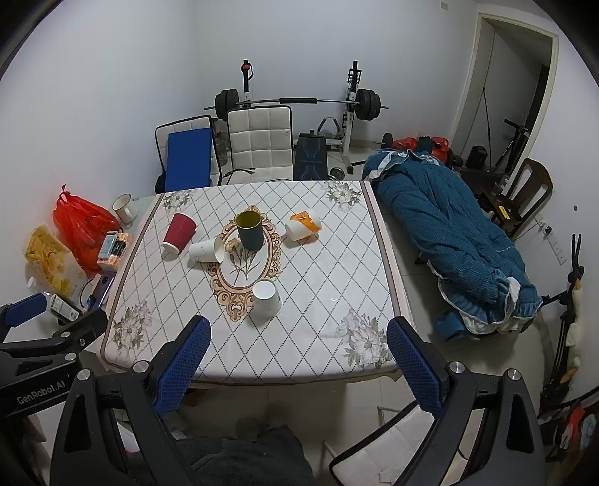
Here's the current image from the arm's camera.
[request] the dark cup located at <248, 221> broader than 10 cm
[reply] Nope
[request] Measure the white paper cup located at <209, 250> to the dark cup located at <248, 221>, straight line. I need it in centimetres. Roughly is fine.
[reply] Estimated: 14 cm.
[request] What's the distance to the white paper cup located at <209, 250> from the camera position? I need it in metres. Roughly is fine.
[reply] 0.62 m from the camera.
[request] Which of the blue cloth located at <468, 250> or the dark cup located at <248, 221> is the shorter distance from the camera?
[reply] It looks like the dark cup is nearer.
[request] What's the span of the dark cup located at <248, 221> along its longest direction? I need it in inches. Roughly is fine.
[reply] close to 5 in
